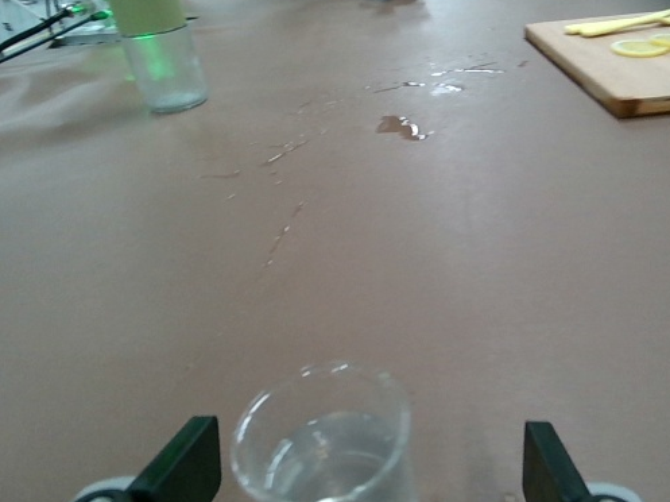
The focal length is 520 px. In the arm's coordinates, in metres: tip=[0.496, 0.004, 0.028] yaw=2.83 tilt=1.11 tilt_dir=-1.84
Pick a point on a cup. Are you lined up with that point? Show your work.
Cup: pixel (329, 468)
Spot straight below the gripper: (380, 454)
Error right in the image: about -0.022 m
Error up in the image: about 0.009 m, ignoring height (the point only appears below the landing spot because of the viewpoint)
Image right, in the arm's axes = (cos(yaw), sin(yaw)) = (cos(2.83), sin(2.83)) = (-0.952, 0.307)
Image up, in the arm's axes = (-sin(yaw), cos(yaw)) = (-0.307, -0.952)
Move = error right * image right + error up * image up = -0.022 * (-0.952, 0.307) + 0.009 * (-0.307, -0.952) = (0.018, -0.015) m
New position = tip + move = (0.496, 0.004) + (0.018, -0.015) = (0.514, -0.011) m
Length of the move = sqrt(0.018^2 + (-0.015)^2) = 0.023 m
Lined up (within 0.02 m)? 0.023 >= 0.02, so no
